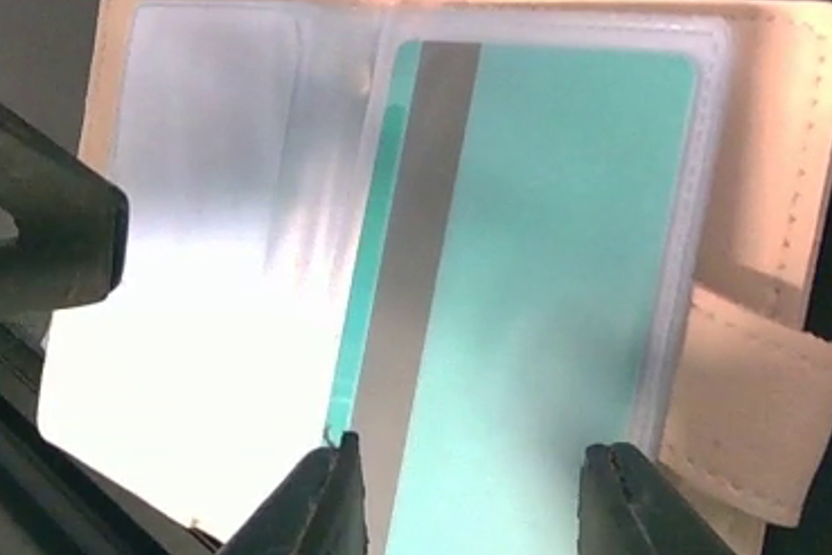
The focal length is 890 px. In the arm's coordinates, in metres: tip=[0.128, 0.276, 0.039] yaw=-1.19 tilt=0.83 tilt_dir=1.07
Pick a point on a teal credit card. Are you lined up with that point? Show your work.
Teal credit card: at (512, 260)
Spot straight below the gripper: (581, 461)
Gap right in the image: about -0.009 m
Gap up in the image: about 0.027 m
Image right, in the arm's axes = (cos(yaw), sin(yaw)) = (cos(-1.19), sin(-1.19)) = (0.372, -0.928)
Image up, in the arm's axes = (-sin(yaw), cos(yaw)) = (0.928, 0.372)
Move = gap right * image right + gap up * image up = -0.009 * (0.372, -0.928) + 0.027 * (0.928, 0.372) = (0.022, 0.018) m
New position = tip + move = (0.128, 0.276) + (0.022, 0.018) = (0.150, 0.294) m
Length of the move = sqrt(0.022^2 + 0.018^2) = 0.028 m
Lined up (within 0.02 m)? 0.028 >= 0.02, so no
